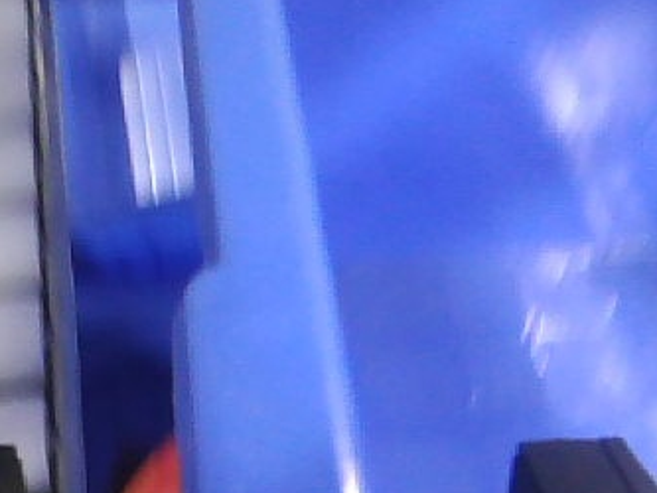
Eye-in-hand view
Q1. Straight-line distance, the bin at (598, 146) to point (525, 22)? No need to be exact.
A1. ~3 inches.

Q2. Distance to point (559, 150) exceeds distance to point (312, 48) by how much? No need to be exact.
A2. ~3 inches.

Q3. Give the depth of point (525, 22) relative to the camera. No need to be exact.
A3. ~11 inches.

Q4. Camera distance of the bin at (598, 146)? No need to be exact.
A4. ~14 inches.

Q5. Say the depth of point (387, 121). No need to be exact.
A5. ~12 inches.

